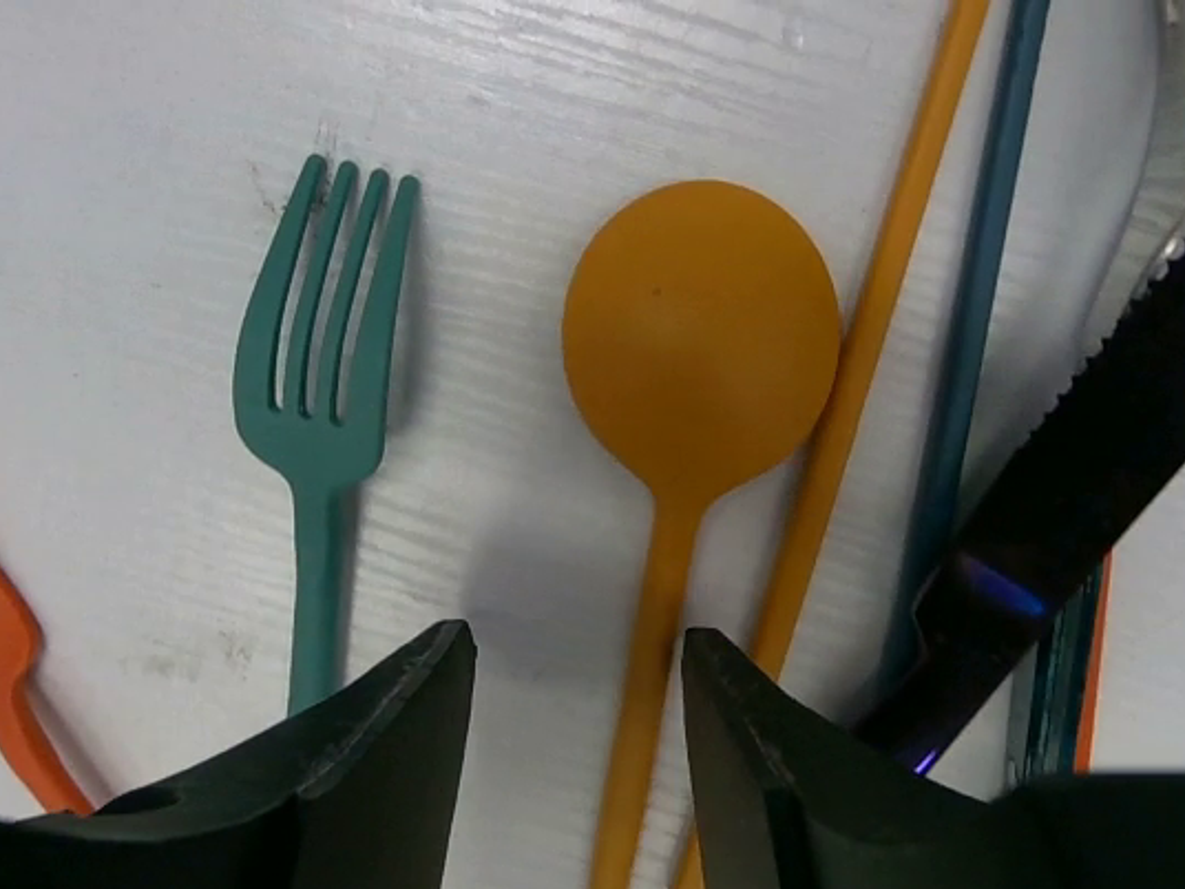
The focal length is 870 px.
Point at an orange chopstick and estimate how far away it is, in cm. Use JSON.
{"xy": [863, 365], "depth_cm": 13.1}
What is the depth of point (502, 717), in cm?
16.0
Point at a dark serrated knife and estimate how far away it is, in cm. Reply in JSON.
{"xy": [1159, 410], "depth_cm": 11.7}
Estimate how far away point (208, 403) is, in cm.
14.0
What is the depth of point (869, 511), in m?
0.142
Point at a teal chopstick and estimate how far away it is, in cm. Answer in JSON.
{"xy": [978, 328], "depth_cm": 12.9}
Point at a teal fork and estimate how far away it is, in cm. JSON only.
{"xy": [323, 365], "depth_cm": 12.6}
